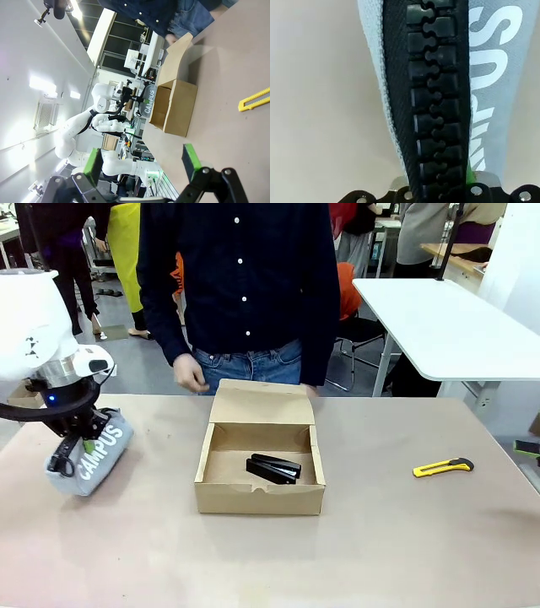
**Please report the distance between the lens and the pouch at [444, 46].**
The distance between the lens and the pouch at [444, 46] is 7.9 cm.

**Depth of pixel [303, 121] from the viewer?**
Pixel [303, 121] is at a depth of 25.6 cm.

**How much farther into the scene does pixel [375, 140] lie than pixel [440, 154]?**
From the camera, pixel [375, 140] is more distant than pixel [440, 154] by 16.2 cm.

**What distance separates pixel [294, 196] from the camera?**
Looking through the camera, pixel [294, 196] is about 30.6 cm away.

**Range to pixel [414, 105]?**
The distance from the camera to pixel [414, 105] is 8.6 cm.

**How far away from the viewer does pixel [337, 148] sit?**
Pixel [337, 148] sits 26.3 cm from the camera.

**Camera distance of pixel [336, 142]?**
Along the camera's viewing axis, pixel [336, 142] is 26.0 cm out.

